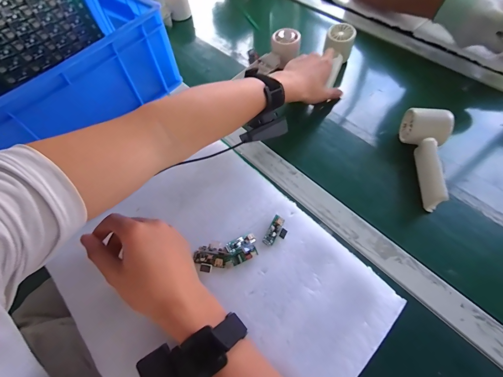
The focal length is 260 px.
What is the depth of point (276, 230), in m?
0.32
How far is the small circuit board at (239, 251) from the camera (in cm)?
30.5
